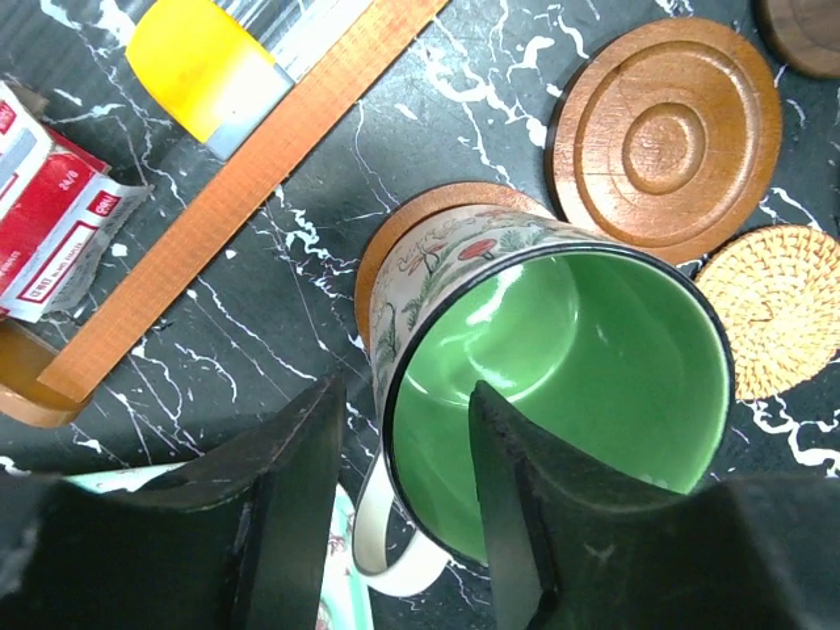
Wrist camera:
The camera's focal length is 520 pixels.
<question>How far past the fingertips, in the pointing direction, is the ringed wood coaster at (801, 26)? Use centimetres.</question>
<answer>Approx. 16.3 cm.</answer>
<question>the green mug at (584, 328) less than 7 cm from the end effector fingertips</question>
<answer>No.</answer>
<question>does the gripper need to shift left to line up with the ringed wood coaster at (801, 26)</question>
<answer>No.</answer>
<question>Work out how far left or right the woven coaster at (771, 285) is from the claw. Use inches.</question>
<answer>Right 7.4 in.</answer>
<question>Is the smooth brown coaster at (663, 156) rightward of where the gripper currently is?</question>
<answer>Yes.</answer>
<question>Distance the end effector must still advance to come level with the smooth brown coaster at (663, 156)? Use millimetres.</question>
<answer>Approx. 130 mm.</answer>
